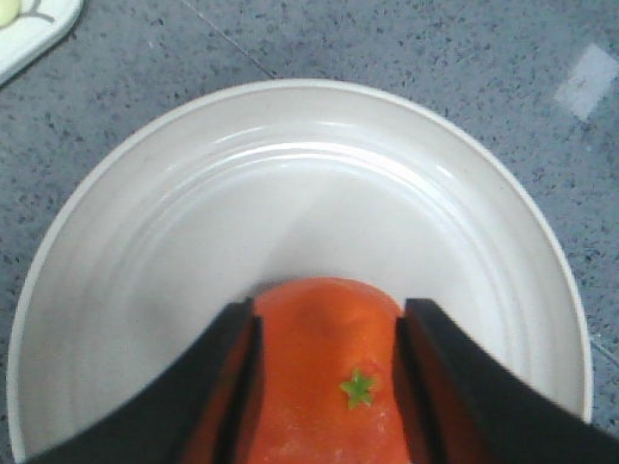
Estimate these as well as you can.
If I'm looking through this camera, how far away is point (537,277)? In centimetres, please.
23.3

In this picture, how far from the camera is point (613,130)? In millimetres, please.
278

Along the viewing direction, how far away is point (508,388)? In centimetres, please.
8.2

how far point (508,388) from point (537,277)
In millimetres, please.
164

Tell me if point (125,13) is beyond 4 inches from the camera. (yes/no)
Yes

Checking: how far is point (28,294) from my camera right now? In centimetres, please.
18.8

